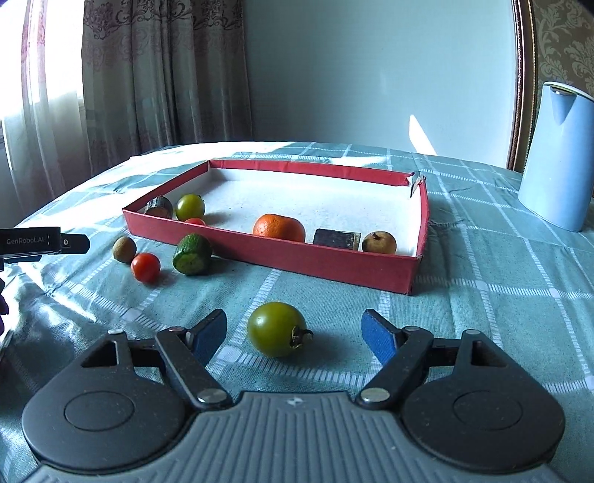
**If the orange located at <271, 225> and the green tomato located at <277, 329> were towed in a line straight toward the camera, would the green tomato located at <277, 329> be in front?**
yes

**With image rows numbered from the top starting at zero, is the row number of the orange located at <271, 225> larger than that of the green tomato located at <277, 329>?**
no

